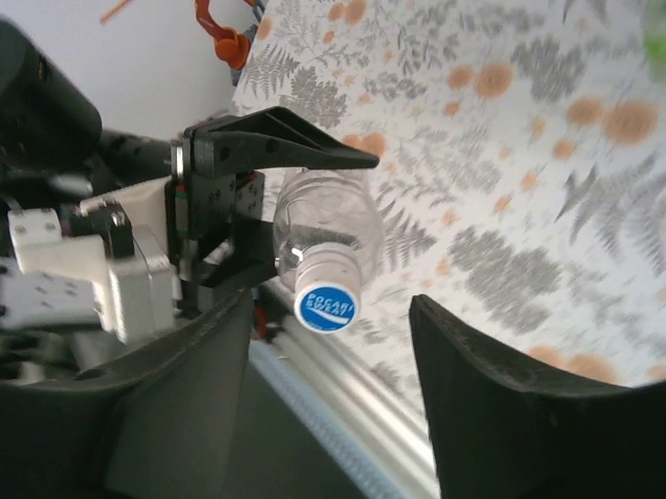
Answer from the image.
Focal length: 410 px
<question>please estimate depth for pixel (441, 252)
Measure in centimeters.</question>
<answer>Approximately 48.2 centimeters.</answer>
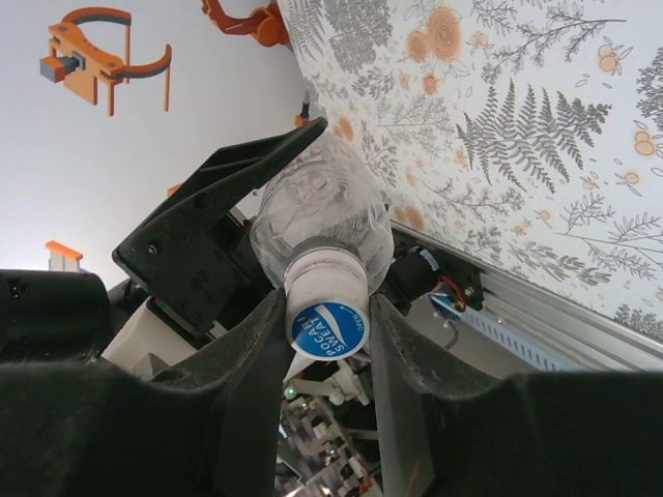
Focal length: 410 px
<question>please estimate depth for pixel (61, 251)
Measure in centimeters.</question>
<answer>Approximately 65.8 centimeters.</answer>
